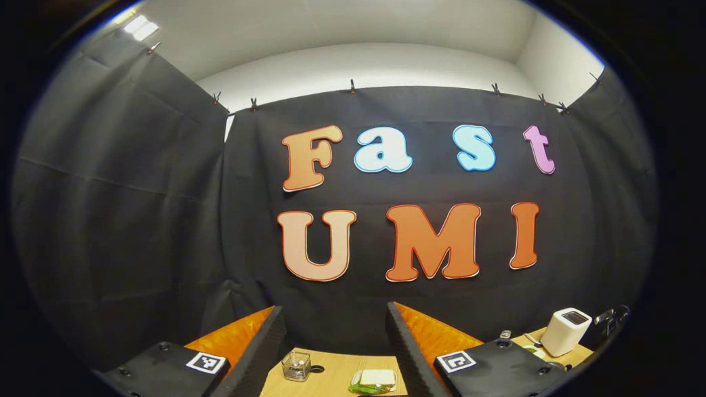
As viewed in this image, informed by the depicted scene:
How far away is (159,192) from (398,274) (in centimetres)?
88.8

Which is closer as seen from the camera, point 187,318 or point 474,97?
point 187,318

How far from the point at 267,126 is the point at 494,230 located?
1.078m

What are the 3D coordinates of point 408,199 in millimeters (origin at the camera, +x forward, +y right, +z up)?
(735, 194, -3)

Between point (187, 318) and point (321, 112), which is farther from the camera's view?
point (321, 112)

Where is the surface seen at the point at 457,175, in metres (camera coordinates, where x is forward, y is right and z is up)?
(0.721, 0.378, 0.096)

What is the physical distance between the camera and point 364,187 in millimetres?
773

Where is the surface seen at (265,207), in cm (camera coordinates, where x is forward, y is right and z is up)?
(83.9, -36.0, -4.1)

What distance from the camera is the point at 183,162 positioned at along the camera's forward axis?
2.123 feet

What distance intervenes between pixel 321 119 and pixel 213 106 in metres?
0.572

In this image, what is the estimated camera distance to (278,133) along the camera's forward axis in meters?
0.890

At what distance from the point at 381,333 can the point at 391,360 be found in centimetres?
14.1

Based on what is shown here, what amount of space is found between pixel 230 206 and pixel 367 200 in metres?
0.599

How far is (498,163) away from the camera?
2.303ft

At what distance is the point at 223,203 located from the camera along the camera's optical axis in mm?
860

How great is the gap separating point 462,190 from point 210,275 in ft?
3.439

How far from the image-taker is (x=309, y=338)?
0.704 metres

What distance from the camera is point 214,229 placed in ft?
2.586

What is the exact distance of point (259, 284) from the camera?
2.571 ft

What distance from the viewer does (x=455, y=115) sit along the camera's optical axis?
0.777 m
